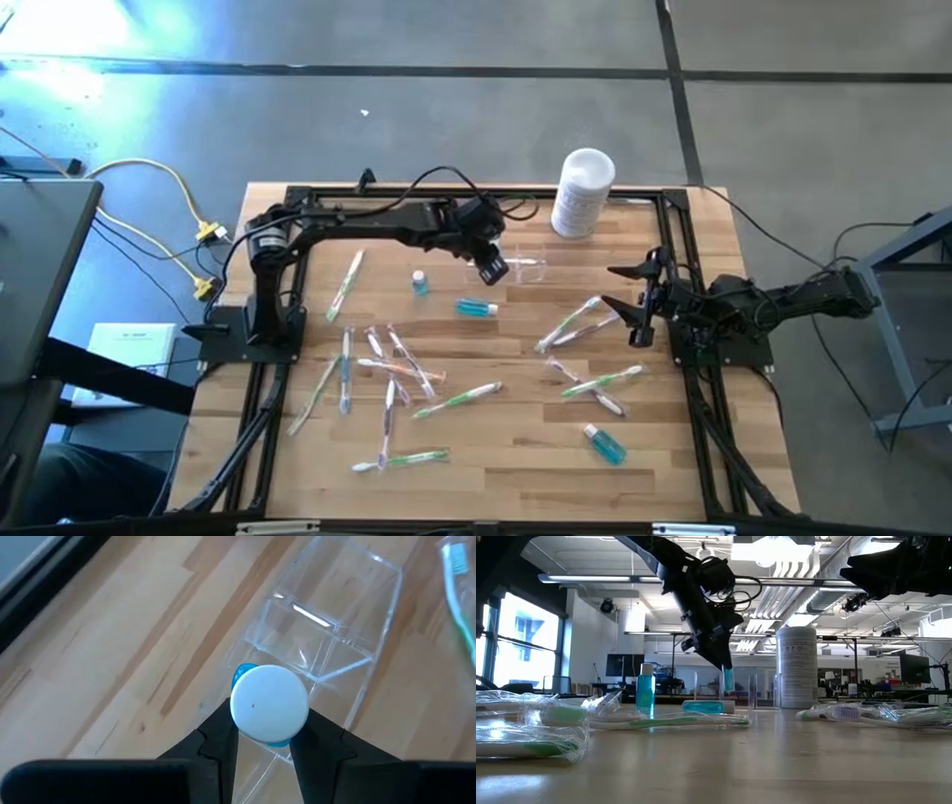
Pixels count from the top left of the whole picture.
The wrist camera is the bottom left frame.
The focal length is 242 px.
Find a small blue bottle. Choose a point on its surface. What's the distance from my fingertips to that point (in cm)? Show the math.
Where the fingertips would meet: pixel (261, 714), depth ≈ 11.0 cm
Small blue bottle: pixel (268, 704), depth ≈ 7.1 cm
Ahead = object depth - fingertip depth = 7.1 - 11.0 = -3.9 cm
Right of the fingertips ≈ -0.2 cm
Down from the fingertips ≈ -1.0 cm
Total distance = √(ahead² + right² + down²) = √((-3.9)² + (-0.2)² + (-1.0)²) = 4.0 cm
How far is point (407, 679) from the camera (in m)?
0.195
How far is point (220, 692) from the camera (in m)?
0.187
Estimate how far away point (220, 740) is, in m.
0.068
